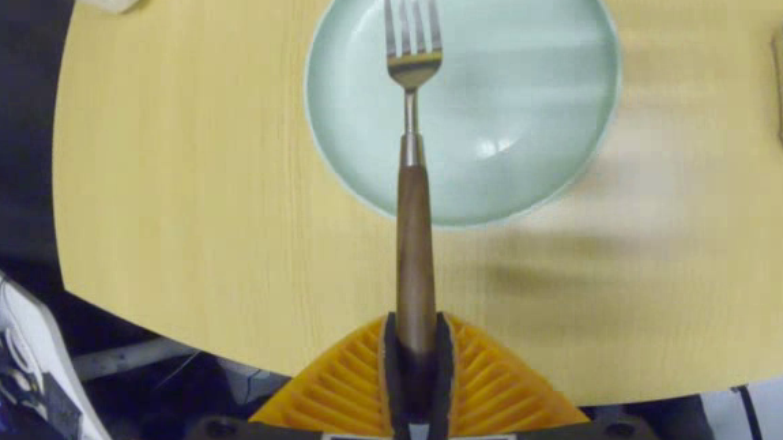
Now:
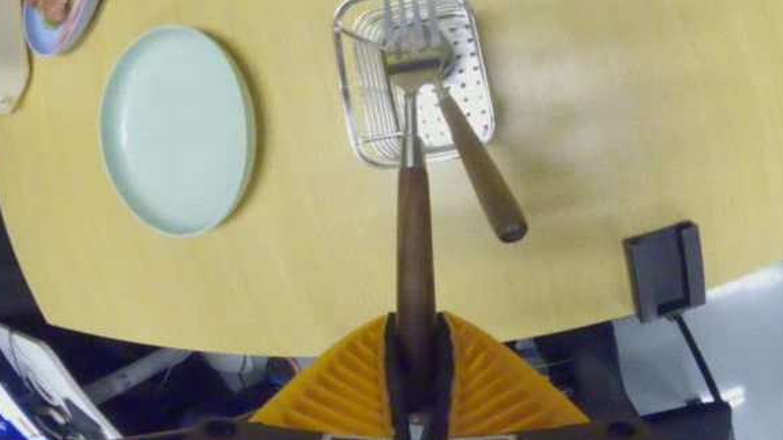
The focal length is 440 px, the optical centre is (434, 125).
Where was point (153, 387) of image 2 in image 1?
[154, 378]
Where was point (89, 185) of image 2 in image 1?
[230, 122]
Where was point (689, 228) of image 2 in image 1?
out of view
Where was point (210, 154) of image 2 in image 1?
[511, 109]
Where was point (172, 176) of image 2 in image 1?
[422, 130]
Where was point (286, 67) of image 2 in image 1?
[653, 24]
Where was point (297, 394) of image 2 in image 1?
on the gripper
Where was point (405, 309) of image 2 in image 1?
on the gripper
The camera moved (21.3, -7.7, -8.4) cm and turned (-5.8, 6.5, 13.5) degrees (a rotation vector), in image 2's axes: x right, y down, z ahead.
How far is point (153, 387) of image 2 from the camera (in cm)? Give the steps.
Same point in image 1: (154, 378)
Lens distortion: too large to triangulate
Estimated depth: about 93.3 cm
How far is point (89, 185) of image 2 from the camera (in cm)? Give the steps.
Same point in image 1: (230, 122)
Lens distortion: too large to triangulate
Estimated depth: about 40.7 cm
